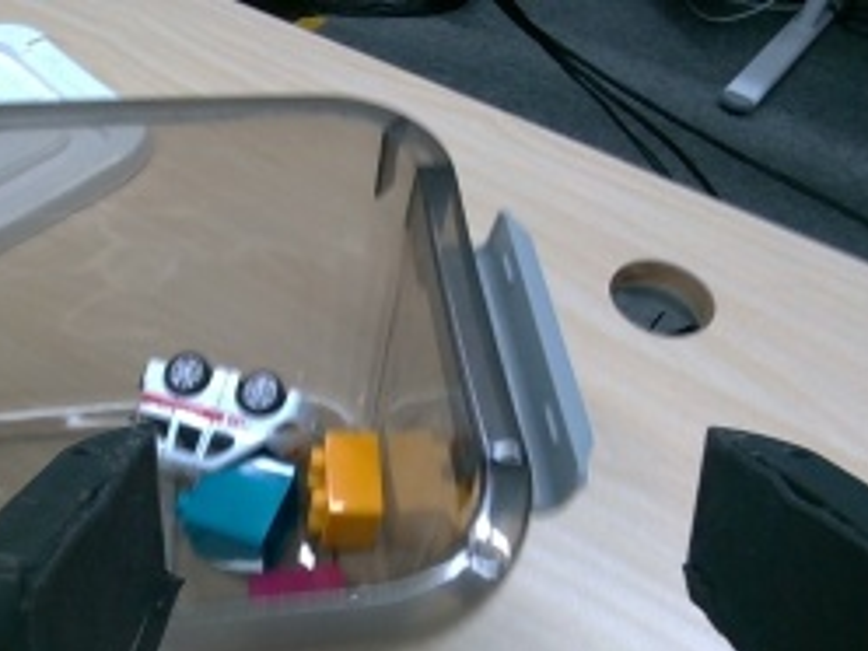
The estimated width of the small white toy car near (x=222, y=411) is 4 centimeters.
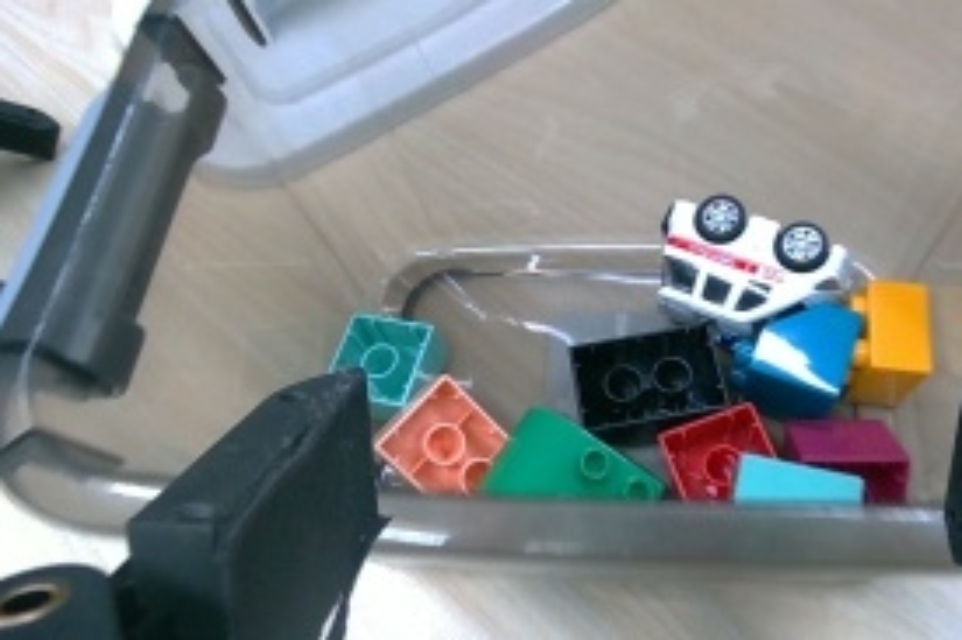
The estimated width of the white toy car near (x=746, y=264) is 4 centimeters.
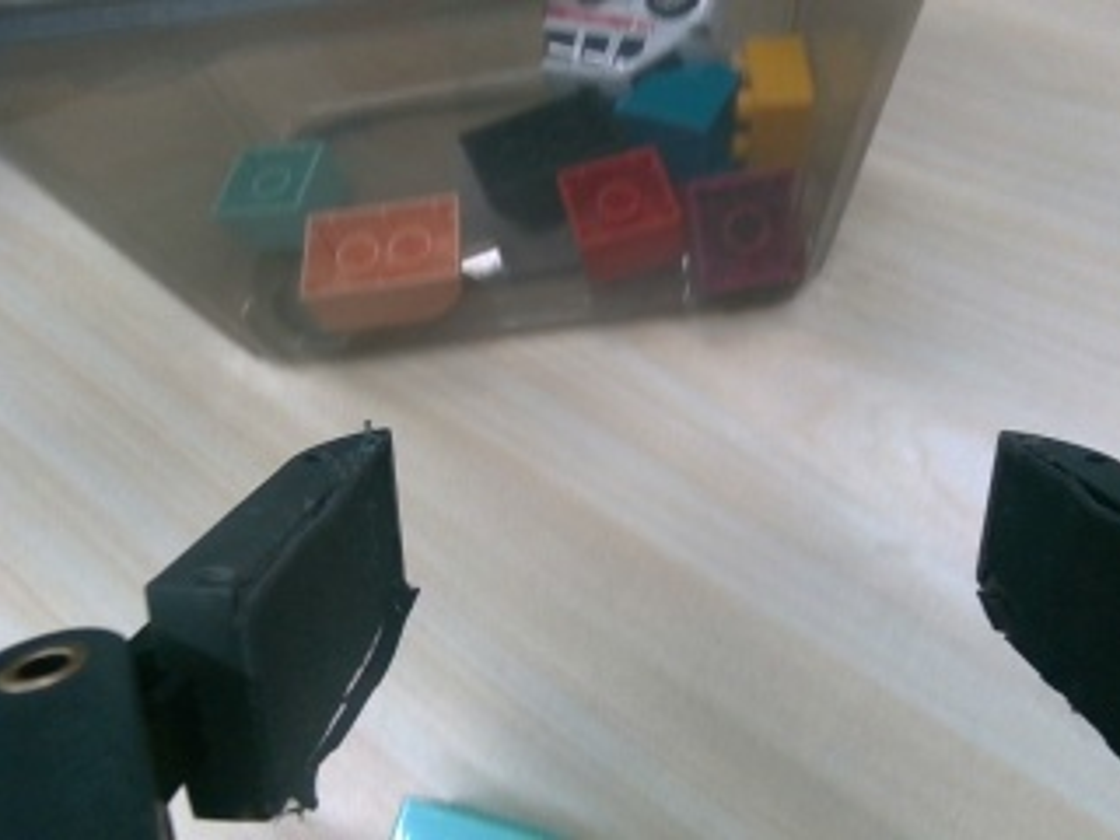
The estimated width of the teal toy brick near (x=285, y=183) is 2 centimeters.
